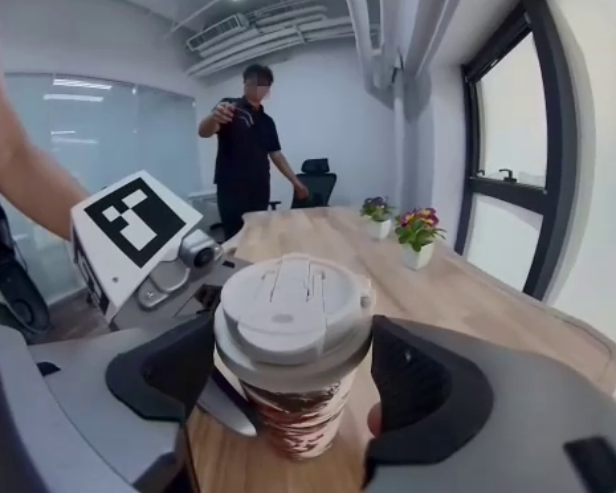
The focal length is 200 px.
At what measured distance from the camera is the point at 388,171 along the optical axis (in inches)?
94.72

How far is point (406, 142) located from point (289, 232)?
6.242ft

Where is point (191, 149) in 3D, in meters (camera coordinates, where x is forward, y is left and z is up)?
(2.824, 2.000, 1.647)

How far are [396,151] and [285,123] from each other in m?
1.605

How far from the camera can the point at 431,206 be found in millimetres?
1439

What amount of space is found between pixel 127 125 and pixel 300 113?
240.1cm

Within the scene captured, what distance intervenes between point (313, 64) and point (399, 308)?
3142 millimetres

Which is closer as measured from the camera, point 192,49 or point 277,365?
point 277,365

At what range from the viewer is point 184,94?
7.689ft

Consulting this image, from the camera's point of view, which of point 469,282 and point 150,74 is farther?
point 150,74

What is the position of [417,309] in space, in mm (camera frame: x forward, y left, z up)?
(352, -206, -121)

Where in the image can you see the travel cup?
[294,414]

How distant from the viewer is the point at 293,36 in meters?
1.719

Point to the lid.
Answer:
[292, 305]

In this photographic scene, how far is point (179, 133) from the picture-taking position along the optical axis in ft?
8.271

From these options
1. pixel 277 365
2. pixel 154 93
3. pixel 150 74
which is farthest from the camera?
pixel 154 93

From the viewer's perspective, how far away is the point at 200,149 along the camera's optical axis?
9.790 ft

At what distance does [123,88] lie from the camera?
145.7 cm

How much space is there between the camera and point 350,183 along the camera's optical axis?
8.514ft
